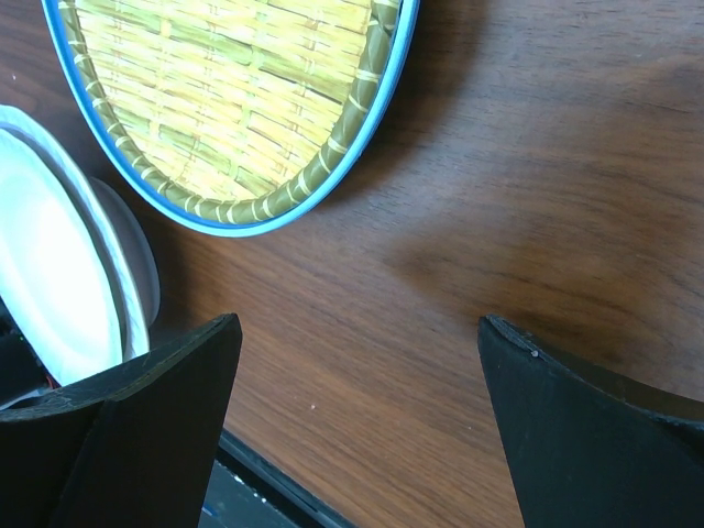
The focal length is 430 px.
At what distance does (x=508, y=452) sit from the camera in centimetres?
12.0

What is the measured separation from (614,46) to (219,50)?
0.143 m

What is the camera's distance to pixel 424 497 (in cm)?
21.4

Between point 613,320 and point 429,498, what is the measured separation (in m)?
0.130

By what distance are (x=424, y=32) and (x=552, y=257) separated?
0.085 m

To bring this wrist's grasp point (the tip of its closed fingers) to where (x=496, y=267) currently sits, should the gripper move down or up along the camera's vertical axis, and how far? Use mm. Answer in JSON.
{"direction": "up", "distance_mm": 19}

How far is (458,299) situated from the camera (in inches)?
6.57

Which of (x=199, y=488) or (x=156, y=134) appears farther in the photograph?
(x=156, y=134)

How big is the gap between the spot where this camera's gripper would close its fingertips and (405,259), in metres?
0.038

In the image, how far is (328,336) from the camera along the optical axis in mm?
213

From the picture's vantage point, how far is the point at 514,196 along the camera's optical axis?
5.61 inches

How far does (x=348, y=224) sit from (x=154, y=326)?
19.9 centimetres

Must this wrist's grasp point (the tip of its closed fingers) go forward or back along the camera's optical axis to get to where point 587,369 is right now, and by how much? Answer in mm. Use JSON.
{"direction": "back", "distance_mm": 55}

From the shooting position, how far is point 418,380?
0.191 meters

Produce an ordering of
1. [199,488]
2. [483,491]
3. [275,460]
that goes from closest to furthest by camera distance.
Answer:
1. [199,488]
2. [483,491]
3. [275,460]

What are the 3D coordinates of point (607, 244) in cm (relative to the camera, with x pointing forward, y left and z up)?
(13.2, -7.6, 0.8)

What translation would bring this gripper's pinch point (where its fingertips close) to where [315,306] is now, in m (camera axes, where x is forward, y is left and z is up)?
(0.062, 0.021, 0.001)

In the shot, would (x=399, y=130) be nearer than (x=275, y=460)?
Yes

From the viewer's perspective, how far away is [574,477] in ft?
0.270

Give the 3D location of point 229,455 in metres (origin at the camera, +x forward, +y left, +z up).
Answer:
(0.314, 0.096, -0.135)

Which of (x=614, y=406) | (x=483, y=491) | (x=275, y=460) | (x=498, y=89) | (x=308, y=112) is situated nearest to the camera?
(x=614, y=406)

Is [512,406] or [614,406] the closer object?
[614,406]

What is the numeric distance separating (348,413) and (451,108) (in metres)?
0.155

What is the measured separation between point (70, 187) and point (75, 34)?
0.074 meters

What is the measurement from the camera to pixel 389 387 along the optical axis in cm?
20.2

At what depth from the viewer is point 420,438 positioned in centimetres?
20.1

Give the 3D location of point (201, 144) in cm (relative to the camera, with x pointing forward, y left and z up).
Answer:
(19.1, 7.1, 5.6)
